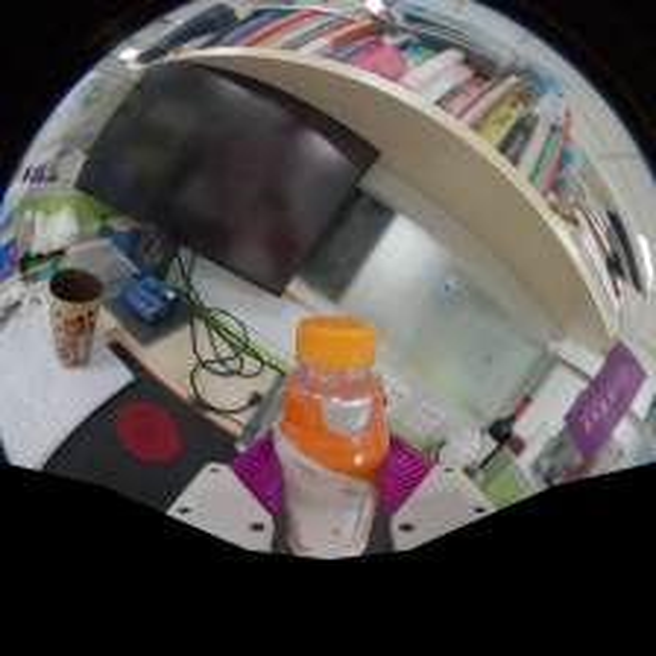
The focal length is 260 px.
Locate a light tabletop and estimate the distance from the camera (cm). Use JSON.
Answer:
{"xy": [171, 355], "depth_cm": 36.6}

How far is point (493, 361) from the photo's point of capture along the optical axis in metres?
0.512

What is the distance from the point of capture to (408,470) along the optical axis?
0.094 metres

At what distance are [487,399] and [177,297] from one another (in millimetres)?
737

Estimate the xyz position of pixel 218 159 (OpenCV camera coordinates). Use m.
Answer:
(-0.181, -0.271, 0.319)

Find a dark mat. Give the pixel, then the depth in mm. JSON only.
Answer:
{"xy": [133, 440], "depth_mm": 199}

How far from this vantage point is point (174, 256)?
0.433 meters

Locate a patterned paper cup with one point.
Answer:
(77, 314)

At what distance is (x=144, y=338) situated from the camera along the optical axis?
1.126 ft

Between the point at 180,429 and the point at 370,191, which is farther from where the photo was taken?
the point at 370,191

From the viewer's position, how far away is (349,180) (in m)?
0.373

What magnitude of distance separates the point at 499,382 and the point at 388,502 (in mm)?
611

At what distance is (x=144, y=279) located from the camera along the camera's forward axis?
39.8 cm

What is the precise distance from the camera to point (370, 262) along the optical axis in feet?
1.552

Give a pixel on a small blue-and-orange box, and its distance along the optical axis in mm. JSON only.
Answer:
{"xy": [147, 297], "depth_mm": 369}

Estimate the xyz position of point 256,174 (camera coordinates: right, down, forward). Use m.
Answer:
(-0.117, -0.244, 0.345)

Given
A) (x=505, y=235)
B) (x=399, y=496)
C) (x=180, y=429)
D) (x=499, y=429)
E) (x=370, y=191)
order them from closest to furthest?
(x=399, y=496)
(x=180, y=429)
(x=505, y=235)
(x=370, y=191)
(x=499, y=429)

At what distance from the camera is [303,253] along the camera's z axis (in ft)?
1.364

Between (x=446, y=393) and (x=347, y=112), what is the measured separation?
59.7 centimetres

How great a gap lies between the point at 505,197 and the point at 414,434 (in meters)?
0.527

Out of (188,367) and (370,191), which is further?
(370,191)
